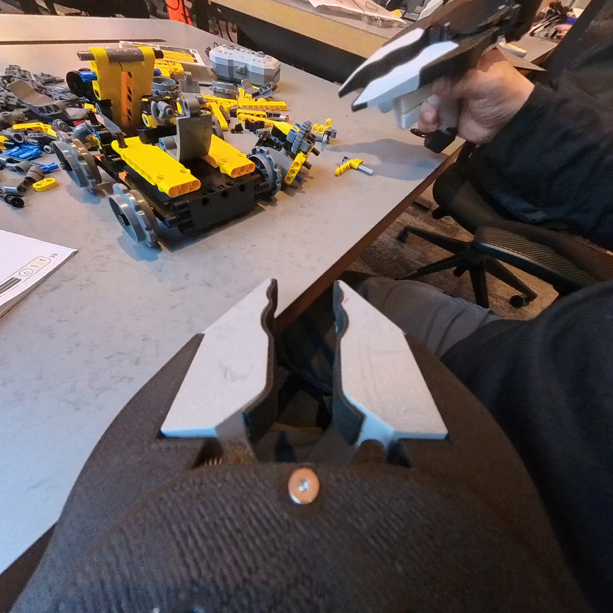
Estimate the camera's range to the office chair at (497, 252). Approximately 0.325 metres.
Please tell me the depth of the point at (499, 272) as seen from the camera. Approximately 1.093 metres.
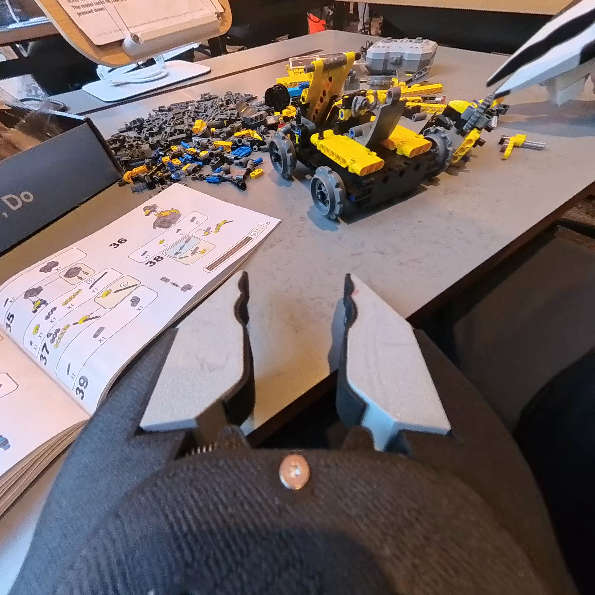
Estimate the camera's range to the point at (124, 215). Approximately 0.224 metres.
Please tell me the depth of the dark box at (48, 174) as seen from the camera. Approximately 0.223 metres.
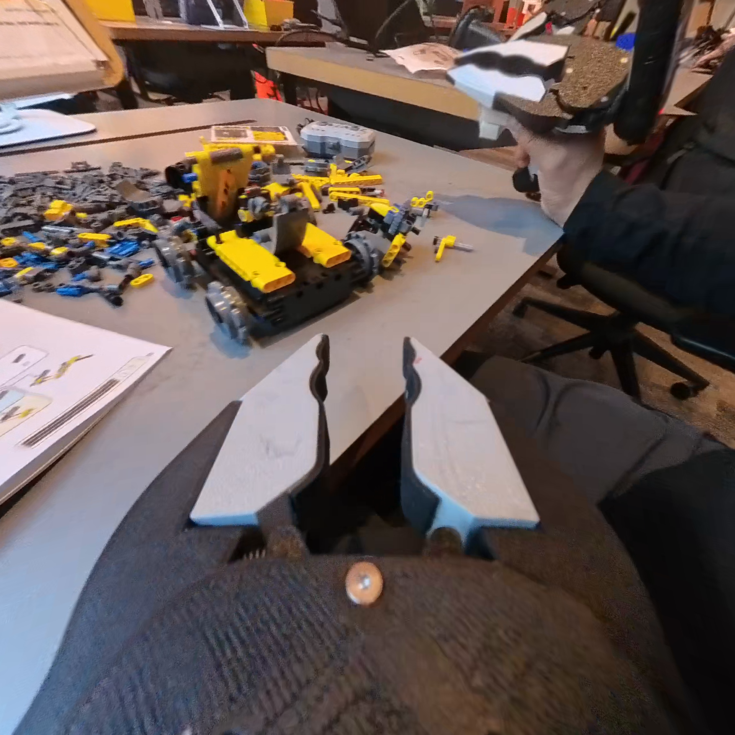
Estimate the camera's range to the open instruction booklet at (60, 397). Approximately 0.165 metres.
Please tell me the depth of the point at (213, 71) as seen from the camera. Approximately 1.639 metres.
